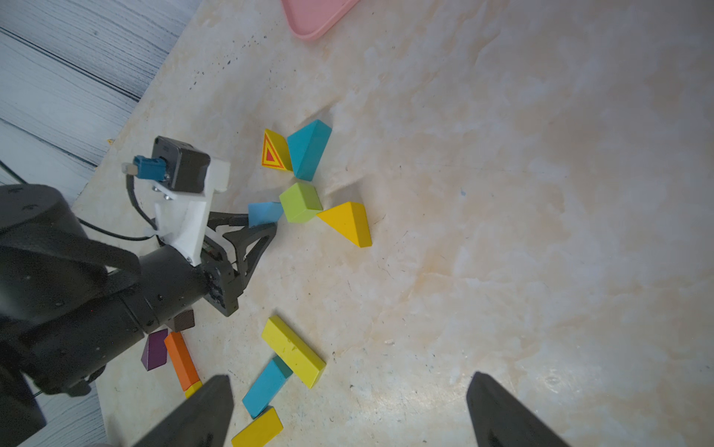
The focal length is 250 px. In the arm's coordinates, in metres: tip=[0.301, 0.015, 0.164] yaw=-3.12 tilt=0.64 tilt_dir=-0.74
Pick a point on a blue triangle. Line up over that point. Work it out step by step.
Blue triangle: at (264, 213)
Where the gripper would land: (432, 292)
Error right in the picture ≈ -0.189 m
Error up in the picture ≈ 0.068 m
Picture right, in the arm's axes = (cos(yaw), sin(yaw)) = (cos(-3.12), sin(-3.12)) = (-1.000, -0.022)
Picture up, in the arm's axes = (-sin(yaw), cos(yaw)) = (0.022, -1.000)
Move = error right · picture right + error up · picture up = -0.189 · (-1.000, -0.022) + 0.068 · (0.022, -1.000) = (0.190, -0.064) m
Target = tip + move = (0.301, 0.015) + (0.190, -0.064) = (0.491, -0.049) m
Distance to move = √(0.190² + (-0.064)²) = 0.200 m
Lined up before the move (within 0.02 m)? 0.200 ≥ 0.02, so no
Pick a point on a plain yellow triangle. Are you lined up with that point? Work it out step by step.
Plain yellow triangle: at (348, 223)
Where the gripper would land: (432, 292)
Error right in the picture ≈ -0.072 m
Error up in the picture ≈ 0.057 m
Picture right, in the arm's axes = (cos(yaw), sin(yaw)) = (cos(-3.12), sin(-3.12)) = (-1.000, -0.022)
Picture up, in the arm's axes = (-sin(yaw), cos(yaw)) = (0.022, -1.000)
Move = error right · picture right + error up · picture up = -0.072 · (-1.000, -0.022) + 0.057 · (0.022, -1.000) = (0.073, -0.055) m
Target = tip + move = (0.301, 0.015) + (0.073, -0.055) = (0.374, -0.040) m
Distance to move = √(0.073² + (-0.055)²) = 0.091 m
Lined up (within 0.02 m)? 0.091 ≥ 0.02, so no
